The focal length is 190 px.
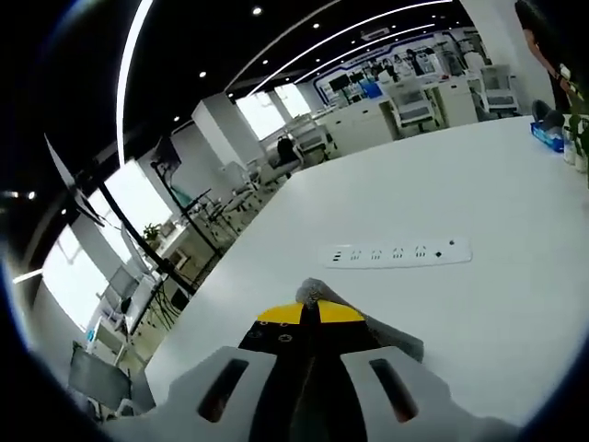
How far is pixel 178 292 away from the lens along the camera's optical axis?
5.890 feet

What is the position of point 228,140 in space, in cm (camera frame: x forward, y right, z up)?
(390.5, -169.5, 166.8)

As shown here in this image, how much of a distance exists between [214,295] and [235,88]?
5.651m

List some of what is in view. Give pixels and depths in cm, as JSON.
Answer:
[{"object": "power strip", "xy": [398, 251], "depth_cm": 32.2}]

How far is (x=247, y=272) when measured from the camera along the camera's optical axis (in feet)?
1.743

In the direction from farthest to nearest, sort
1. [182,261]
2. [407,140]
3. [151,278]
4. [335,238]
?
1. [182,261]
2. [407,140]
3. [151,278]
4. [335,238]

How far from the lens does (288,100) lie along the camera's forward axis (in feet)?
18.096

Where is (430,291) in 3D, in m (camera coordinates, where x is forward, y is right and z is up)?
(0.228, 0.184, -0.112)

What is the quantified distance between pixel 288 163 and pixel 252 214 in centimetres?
126.4

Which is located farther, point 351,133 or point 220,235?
point 220,235

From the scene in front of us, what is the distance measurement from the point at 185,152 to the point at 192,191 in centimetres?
106.6

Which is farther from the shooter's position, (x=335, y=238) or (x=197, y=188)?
(x=197, y=188)

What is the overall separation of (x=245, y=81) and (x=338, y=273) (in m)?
5.751

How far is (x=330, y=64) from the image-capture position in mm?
5001

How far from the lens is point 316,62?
511.3 centimetres

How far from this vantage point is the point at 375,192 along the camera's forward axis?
512 millimetres

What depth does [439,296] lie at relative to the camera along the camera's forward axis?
0.213 meters

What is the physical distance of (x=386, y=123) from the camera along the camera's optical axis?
2.089m
